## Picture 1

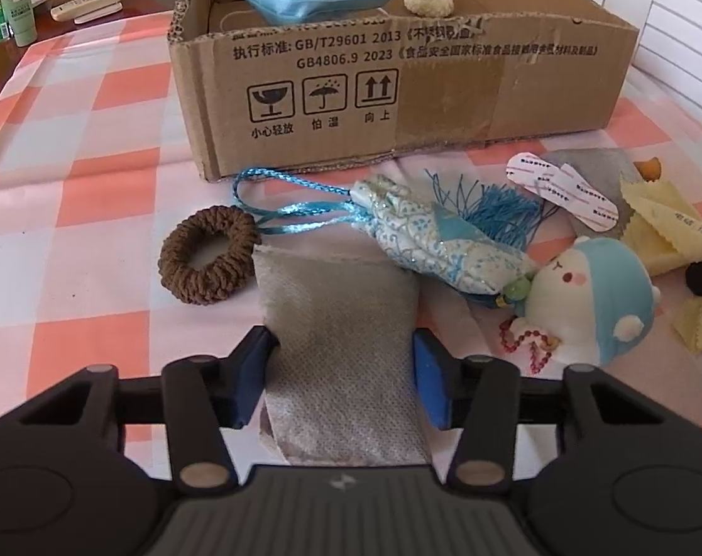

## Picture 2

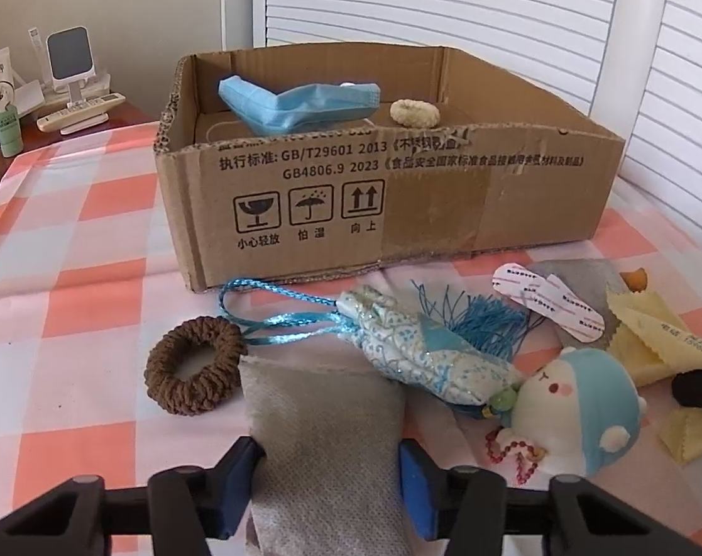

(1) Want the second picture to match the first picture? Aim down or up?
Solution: down
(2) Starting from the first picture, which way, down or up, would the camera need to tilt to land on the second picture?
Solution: up
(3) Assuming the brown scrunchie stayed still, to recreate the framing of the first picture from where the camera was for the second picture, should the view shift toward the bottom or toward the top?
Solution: toward the bottom
